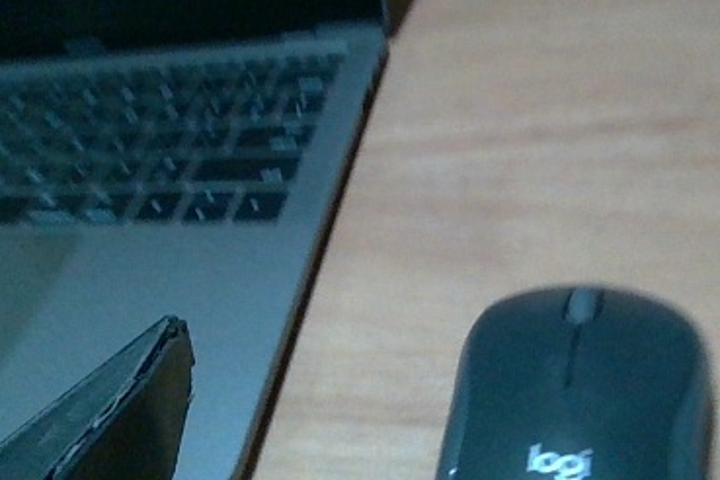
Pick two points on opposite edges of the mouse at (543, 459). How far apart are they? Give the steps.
True size ~ 5.4 cm
Endpoints: (439, 457), (705, 463)
Size in pixels = sqrt((705 - 439)**2 + (463 - 457)**2) = 266 px
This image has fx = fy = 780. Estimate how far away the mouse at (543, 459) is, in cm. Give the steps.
Depth = focal length * true size / size in pixels = 780 * 5.4 / 266 = 15.8 cm
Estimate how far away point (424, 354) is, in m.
0.218
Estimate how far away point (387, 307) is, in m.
0.234
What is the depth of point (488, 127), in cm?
29.7
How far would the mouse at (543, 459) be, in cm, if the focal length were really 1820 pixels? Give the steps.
Depth = focal length * true size / size in pixels = 1820 * 5.4 / 266 = 36.9 cm
